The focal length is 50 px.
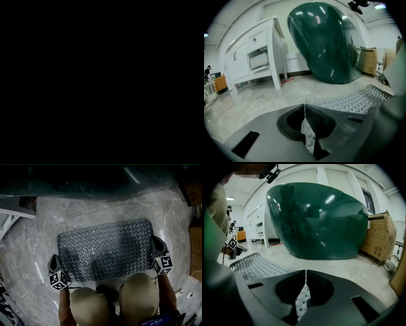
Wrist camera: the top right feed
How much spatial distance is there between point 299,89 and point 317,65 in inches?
10.55

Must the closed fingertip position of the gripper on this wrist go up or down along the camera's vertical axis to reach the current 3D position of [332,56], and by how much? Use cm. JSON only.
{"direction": "up", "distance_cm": 23.5}

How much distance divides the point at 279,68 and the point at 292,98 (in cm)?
43.4

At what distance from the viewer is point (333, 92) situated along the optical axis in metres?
0.313

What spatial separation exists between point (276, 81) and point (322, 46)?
50.0cm

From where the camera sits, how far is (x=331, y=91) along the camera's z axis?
1.075ft

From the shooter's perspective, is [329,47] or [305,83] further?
[305,83]

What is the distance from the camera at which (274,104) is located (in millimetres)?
256

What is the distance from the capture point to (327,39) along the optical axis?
0.772 ft

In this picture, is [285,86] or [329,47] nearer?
[329,47]

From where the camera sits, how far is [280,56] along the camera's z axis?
0.620 meters

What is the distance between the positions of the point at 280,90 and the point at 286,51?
33.30 inches

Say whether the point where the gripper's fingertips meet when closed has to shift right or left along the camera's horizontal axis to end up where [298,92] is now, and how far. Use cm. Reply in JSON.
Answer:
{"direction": "left", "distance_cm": 5.3}

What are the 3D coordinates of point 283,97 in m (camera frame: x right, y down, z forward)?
(-0.154, 0.120, 0.322)

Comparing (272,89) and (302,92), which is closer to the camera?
(302,92)

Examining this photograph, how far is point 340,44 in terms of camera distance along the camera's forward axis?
0.226m

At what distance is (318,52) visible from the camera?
0.327m

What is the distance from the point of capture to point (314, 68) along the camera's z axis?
1.509 feet

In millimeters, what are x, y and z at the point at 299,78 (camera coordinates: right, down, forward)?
(-75, -40, 742)

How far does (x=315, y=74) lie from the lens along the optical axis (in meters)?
0.514

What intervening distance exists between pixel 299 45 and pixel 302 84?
0.397 metres

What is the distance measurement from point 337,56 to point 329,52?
0.219ft

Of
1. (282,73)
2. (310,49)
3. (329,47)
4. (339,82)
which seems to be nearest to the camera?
(329,47)

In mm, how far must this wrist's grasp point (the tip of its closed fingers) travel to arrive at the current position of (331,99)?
213

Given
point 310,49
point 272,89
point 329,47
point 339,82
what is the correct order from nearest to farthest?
point 329,47
point 310,49
point 339,82
point 272,89

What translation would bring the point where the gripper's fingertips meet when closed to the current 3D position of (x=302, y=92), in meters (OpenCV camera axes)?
(-0.025, 0.037, 0.253)

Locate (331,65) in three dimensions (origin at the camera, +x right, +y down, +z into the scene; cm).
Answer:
(21.2, -12.7, 34.4)
